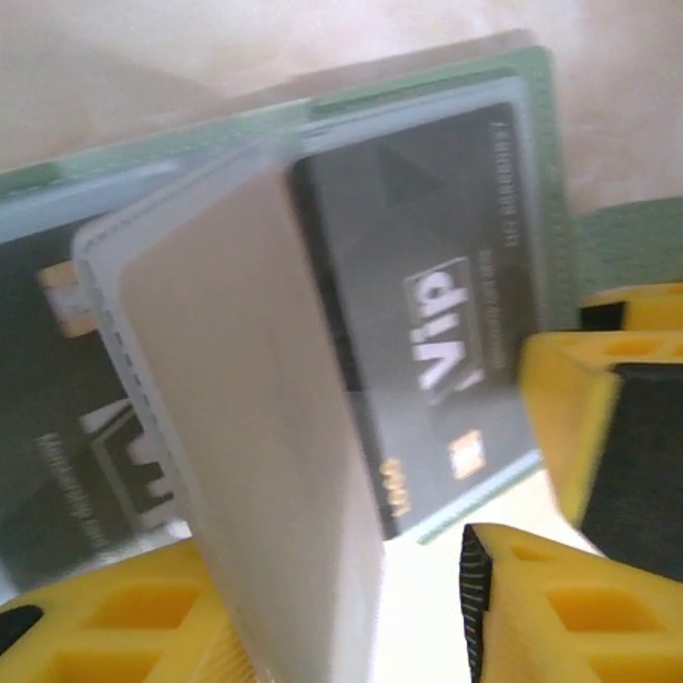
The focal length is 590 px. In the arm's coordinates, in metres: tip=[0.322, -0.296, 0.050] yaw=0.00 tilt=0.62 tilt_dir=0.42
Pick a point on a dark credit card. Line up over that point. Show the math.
Dark credit card: at (425, 314)
Going straight down, the gripper lands at: (333, 512)
Gap right in the picture ≈ 0.030 m
Gap up in the picture ≈ 0.030 m
Picture right, in the arm's axes = (cos(yaw), sin(yaw)) = (cos(0.00), sin(0.00)) = (1.000, 0.000)
Picture up, in the arm's axes = (-sin(yaw), cos(yaw)) = (0.000, 1.000)
Move = gap right × picture right + gap up × picture up = 0.030 × (1.000, 0.000) + 0.030 × (0.000, 1.000) = (0.030, 0.030) m
Target = tip + move = (0.322, -0.296) + (0.030, 0.030) = (0.352, -0.266) m
Length of the move = √(0.030² + 0.030²) = 0.042 m
Lined up before the move (within 0.02 m)? 0.042 ≥ 0.02, so no
